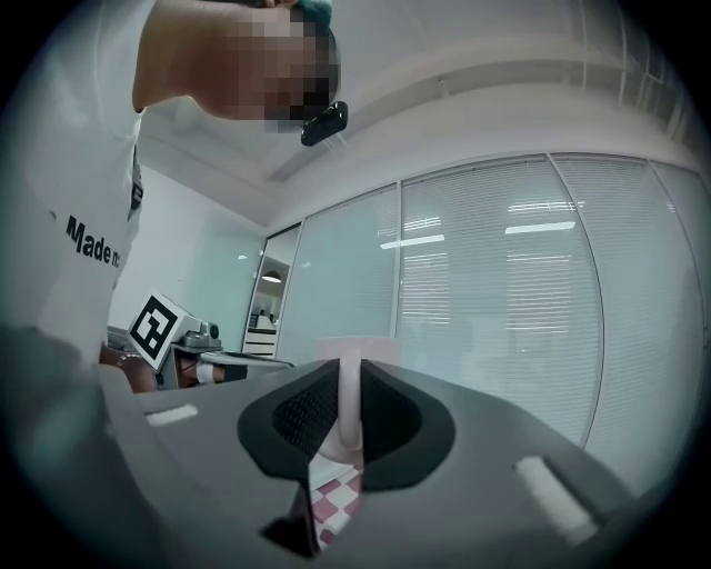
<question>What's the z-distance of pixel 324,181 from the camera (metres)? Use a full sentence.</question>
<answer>From where the picture was taken, pixel 324,181 is about 2.08 m away.</answer>
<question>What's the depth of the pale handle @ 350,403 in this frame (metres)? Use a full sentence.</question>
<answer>The distance from the camera to the pale handle @ 350,403 comes out to 0.10 m.</answer>
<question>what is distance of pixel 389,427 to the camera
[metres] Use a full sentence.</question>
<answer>Pixel 389,427 sits 0.07 m from the camera.</answer>
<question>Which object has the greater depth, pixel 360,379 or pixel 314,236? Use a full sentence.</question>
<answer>Of the pair pixel 360,379 and pixel 314,236, the one farther out is pixel 314,236.</answer>
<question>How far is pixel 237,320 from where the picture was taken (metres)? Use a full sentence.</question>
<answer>From where the picture was taken, pixel 237,320 is about 2.24 m away.</answer>
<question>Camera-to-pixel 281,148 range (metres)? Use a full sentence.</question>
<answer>The distance between the lens and pixel 281,148 is 2.34 m.</answer>
